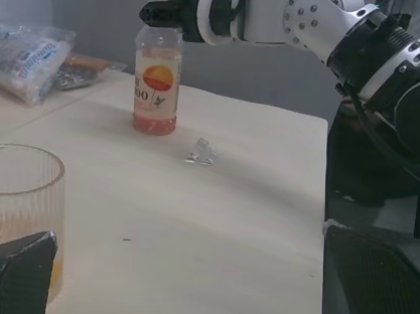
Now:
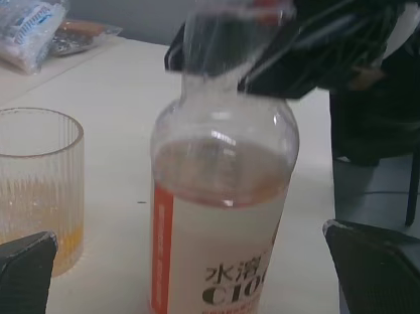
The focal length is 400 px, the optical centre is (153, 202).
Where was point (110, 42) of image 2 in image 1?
[114, 78]
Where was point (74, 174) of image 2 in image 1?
[53, 211]
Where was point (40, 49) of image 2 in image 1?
[44, 83]
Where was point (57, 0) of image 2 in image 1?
[63, 37]
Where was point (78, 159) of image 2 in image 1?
[58, 197]
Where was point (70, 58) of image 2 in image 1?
[73, 92]
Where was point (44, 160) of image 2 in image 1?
[22, 197]
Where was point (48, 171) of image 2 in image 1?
[26, 208]
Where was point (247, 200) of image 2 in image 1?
moved
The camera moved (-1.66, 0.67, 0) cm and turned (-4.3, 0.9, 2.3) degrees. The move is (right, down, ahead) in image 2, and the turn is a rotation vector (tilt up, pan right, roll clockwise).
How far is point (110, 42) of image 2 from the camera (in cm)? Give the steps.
Same point in image 1: (114, 78)
Lens distortion: small
Without the rotation = (114, 78) rotated by (4.3, -0.9, -2.3) degrees = (101, 46)
Disparity in x = 101 - 110 = -9 px, too small to triangulate
Depth: about 74.7 cm
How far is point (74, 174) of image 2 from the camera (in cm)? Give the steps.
Same point in image 1: (53, 211)
Lens distortion: small
Without the rotation = (53, 211) rotated by (4.3, -0.9, -2.3) degrees = (46, 185)
Disparity in x = 46 - 74 = -28 px
Pixels from centre = 46 - 153 = -107 px
Depth = (focal length * move right - pixels from centre * move ahead) / disparity = (400 * (-1.66) - (-107) * 0) / (-28) = (-664 - 0) / (-28) = -664 / (-28) = 23.7 cm
